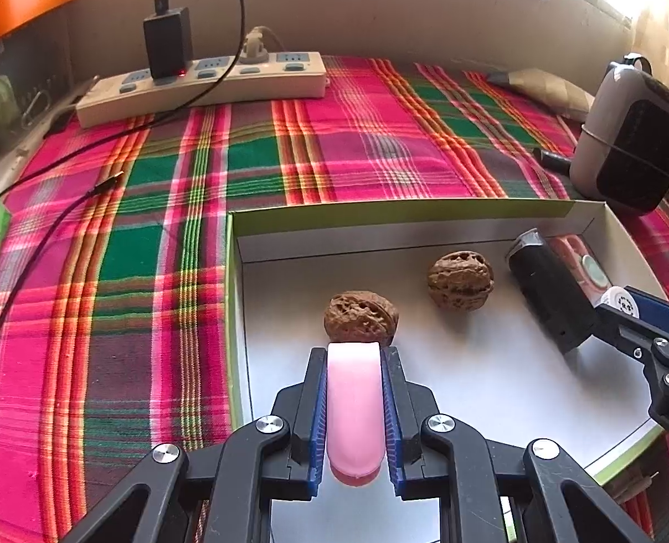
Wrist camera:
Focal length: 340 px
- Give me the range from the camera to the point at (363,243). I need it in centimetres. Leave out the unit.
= 17.0
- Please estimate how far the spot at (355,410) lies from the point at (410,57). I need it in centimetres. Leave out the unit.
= 48.2
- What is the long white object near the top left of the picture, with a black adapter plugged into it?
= A power strip
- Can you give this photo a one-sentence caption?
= A gripper holds a pink object over a shallow box with two walnuts inside.
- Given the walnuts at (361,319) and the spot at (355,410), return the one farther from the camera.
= walnuts
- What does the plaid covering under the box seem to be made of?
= Woven fabric
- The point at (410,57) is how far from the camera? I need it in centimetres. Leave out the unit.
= 41.3
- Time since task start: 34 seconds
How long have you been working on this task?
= 34 seconds
